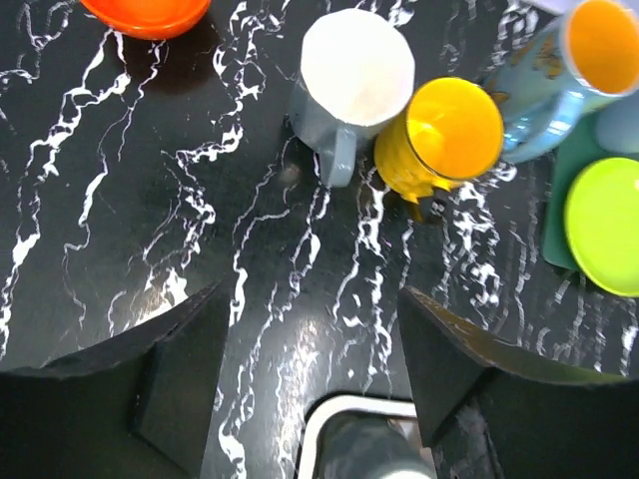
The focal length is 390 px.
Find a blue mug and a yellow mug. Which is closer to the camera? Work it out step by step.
Blue mug: at (537, 100), depth ≈ 33.4 cm
Yellow mug: at (444, 140), depth ≈ 37.9 cm
Depths: 33.4 < 37.9
Closer to the camera: blue mug
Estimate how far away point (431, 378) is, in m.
0.107
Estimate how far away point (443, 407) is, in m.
0.097
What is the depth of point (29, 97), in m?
0.325
